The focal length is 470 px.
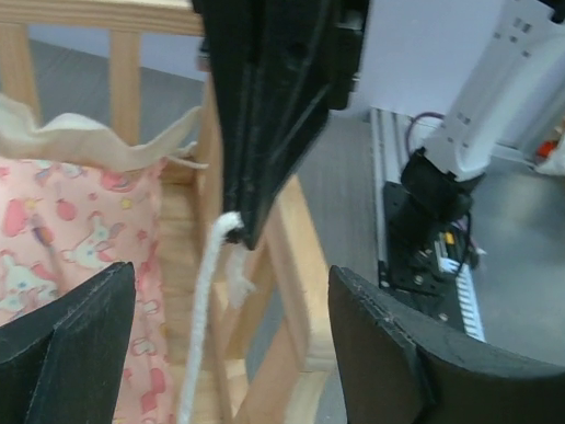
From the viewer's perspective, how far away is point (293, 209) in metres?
0.244

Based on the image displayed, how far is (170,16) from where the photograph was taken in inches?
15.16

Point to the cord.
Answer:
(203, 322)

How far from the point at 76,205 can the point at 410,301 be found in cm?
41.9

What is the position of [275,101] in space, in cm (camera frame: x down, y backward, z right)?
(-4.1, -17.8, -0.3)

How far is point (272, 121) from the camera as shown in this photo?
18.0 centimetres

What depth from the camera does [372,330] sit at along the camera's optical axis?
0.316ft

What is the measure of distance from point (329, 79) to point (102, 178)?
0.265 meters

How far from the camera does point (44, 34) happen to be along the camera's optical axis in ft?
2.702

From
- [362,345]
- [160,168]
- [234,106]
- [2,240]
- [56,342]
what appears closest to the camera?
[56,342]

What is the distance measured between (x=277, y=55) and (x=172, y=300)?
11.87 inches

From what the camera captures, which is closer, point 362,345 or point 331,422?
point 362,345

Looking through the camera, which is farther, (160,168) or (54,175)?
(160,168)

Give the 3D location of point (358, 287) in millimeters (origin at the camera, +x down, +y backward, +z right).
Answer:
(18, -117, 18)

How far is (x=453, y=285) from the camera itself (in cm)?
64.7

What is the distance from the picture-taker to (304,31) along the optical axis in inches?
6.50

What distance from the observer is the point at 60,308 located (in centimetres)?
9.7

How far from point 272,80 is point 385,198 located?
57.7 centimetres
